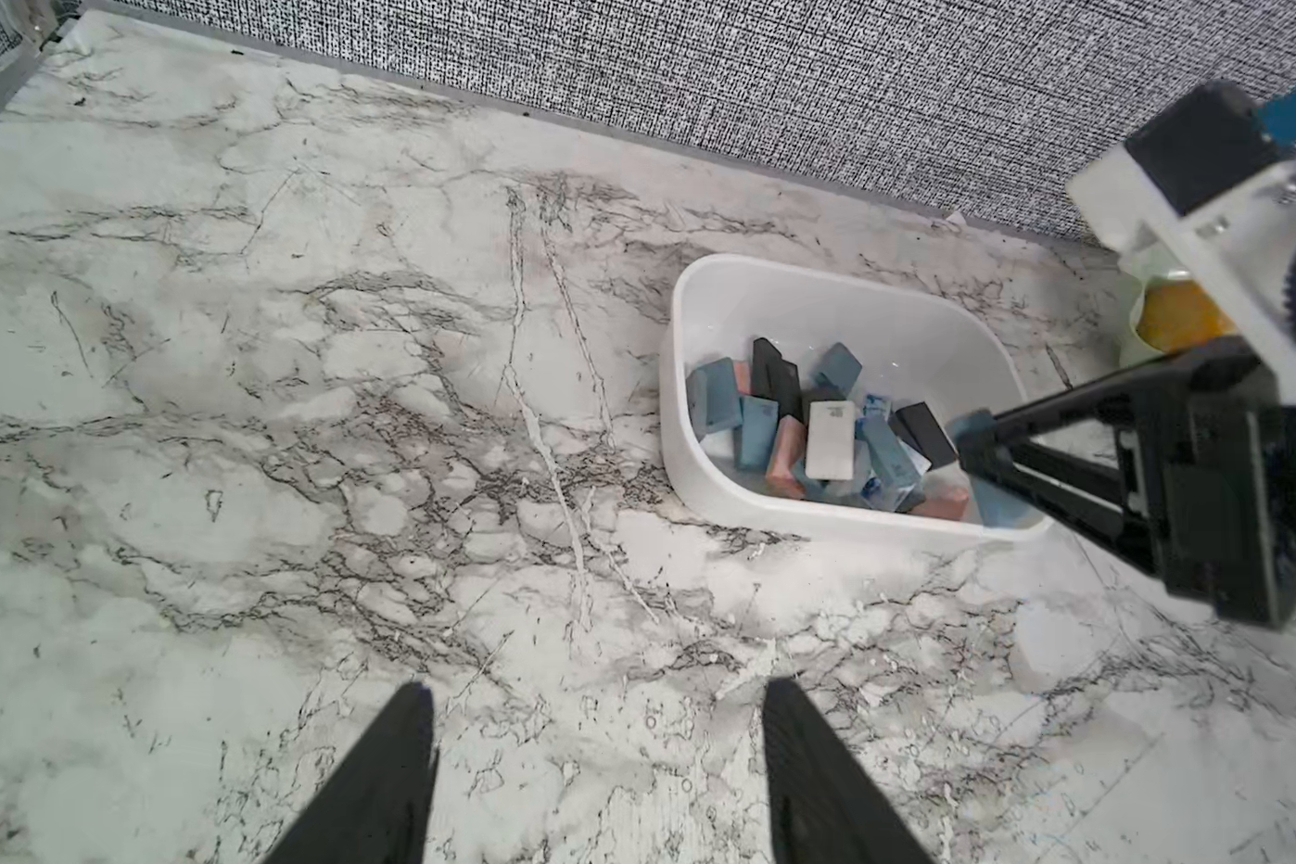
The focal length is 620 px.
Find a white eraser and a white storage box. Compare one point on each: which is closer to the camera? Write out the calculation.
White eraser: at (831, 412), depth ≈ 36.8 cm
White storage box: at (930, 355), depth ≈ 44.8 cm
Compare the depths: 36.8 < 44.8
Closer: white eraser
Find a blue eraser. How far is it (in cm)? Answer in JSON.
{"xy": [756, 409], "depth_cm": 39.7}
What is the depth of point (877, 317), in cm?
43.9
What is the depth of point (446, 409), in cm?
36.9
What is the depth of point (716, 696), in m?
0.324
